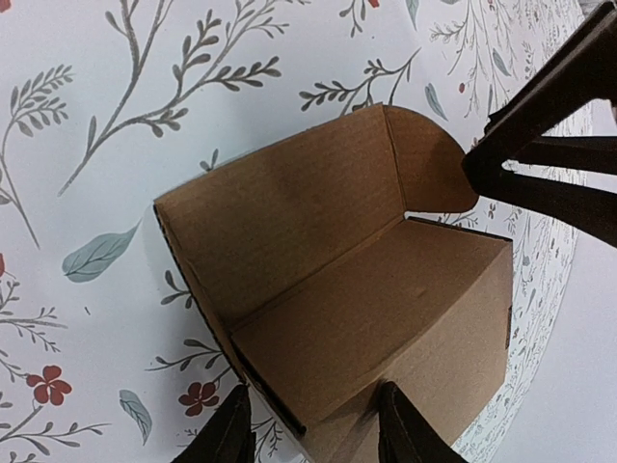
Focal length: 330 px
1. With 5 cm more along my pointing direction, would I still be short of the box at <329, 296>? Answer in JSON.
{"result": false}
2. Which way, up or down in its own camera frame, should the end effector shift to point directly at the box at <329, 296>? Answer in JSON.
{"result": "up"}
